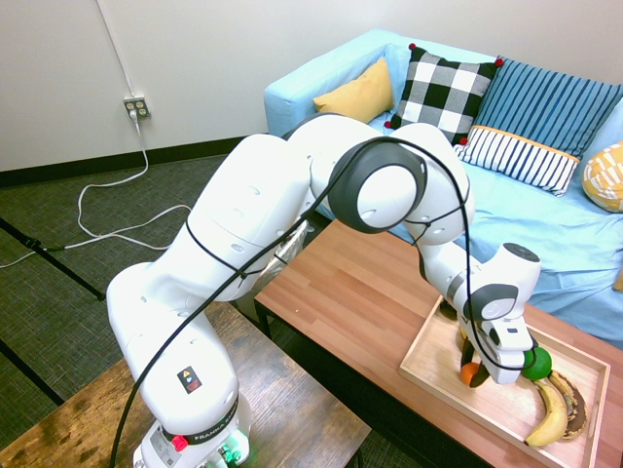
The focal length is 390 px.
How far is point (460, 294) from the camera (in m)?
0.684
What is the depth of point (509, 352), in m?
0.723
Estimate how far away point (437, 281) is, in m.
0.735
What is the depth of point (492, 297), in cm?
65.7
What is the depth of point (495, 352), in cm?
75.6
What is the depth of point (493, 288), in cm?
66.0
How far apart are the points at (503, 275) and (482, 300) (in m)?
0.063
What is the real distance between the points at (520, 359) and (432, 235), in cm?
36.8
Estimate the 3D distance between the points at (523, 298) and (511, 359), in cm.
11.5
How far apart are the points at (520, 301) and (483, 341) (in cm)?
13.1
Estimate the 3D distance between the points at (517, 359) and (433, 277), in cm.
21.3
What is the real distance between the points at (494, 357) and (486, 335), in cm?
5.1
